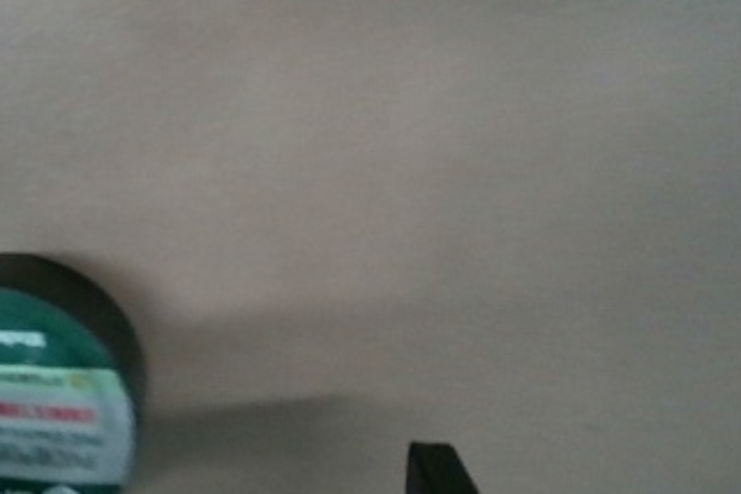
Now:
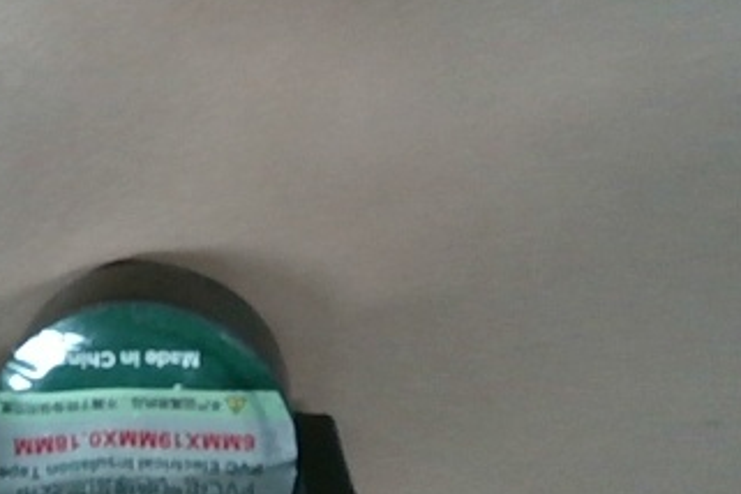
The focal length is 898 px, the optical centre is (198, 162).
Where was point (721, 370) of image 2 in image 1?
[606, 378]
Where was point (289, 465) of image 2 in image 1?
moved
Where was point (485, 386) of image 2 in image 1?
[375, 376]
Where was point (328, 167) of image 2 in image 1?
[233, 154]
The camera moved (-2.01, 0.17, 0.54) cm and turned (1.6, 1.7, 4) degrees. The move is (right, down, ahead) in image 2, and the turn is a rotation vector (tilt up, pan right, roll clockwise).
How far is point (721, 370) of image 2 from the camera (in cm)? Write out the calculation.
Match in image 1: (606, 378)
Lens distortion: small
Corrected for the turn = (606, 378) rotated by (-1.6, -1.7, -4) degrees = (592, 374)
Shift in x = 592 - 721 = -129 px
Pixels from centre = 592 - 198 = 394 px
Depth = (focal length × move right - pixels from centre × move ahead) / shift = (898 × (-2.01) - 394 × 0.54) / (-129) = (-1804.98 - 212.76) / (-129) = -2017.74 / (-129) = 15.6 cm
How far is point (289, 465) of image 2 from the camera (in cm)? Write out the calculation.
Match in image 1: it moved, so can't triangulate
Depth by eye ≈ 13.2 cm
